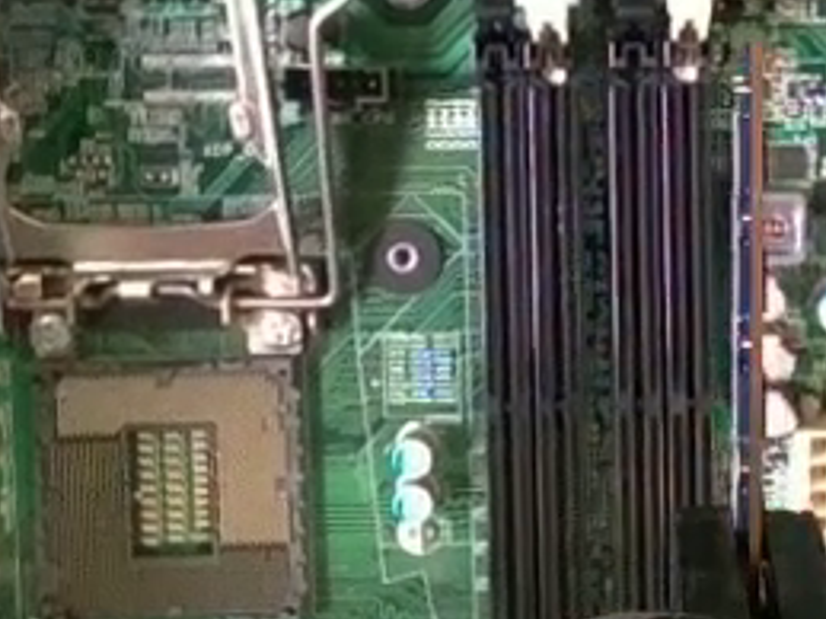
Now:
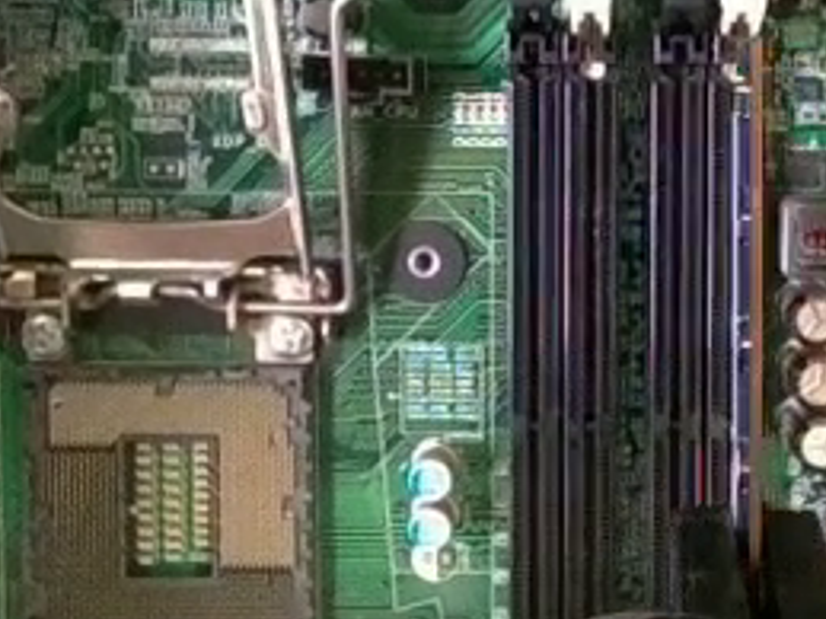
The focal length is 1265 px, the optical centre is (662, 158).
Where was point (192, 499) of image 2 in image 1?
[193, 483]
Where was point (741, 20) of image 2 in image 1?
[689, 27]
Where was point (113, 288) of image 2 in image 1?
[114, 288]
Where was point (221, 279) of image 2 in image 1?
[215, 277]
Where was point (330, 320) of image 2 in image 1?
[316, 313]
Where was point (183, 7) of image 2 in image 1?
[173, 27]
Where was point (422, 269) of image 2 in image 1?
[401, 264]
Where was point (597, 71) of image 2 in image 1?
[559, 77]
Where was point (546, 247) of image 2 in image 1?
[515, 240]
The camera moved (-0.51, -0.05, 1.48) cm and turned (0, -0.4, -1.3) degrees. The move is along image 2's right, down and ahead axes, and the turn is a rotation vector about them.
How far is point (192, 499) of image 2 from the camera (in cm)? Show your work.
In image 1: (193, 483)
Lens distortion: small
Without the rotation = (193, 483) rotated by (0, 0.4, 1.3) degrees = (196, 472)
Shift in y = 472 - 499 = -27 px
Pixels from centre = 472 - 158 = 314 px
Depth = (focal length * move down - pixels from centre * move ahead) / shift = (1265 * (-0.05) - 314 * 1.48) / (-27) = (-63.25 - 464.72) / (-27) = -527.97 / (-27) = 19.6 cm
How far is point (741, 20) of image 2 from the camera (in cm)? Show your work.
In image 1: (689, 27)
Lens distortion: small
Without the rotation = (689, 27) rotated by (0, 0.4, 1.3) degrees = (701, 28)
Shift in x = 701 - 741 = -40 px
Pixels from centre = 701 - 662 = 39 px
Depth = (focal length * move right - pixels from centre * move ahead) / shift = (1265 * (-0.51) - 39 * 1.48) / (-40) = (-645.15 - 57.72) / (-40) = -702.87 / (-40) = 17.6 cm
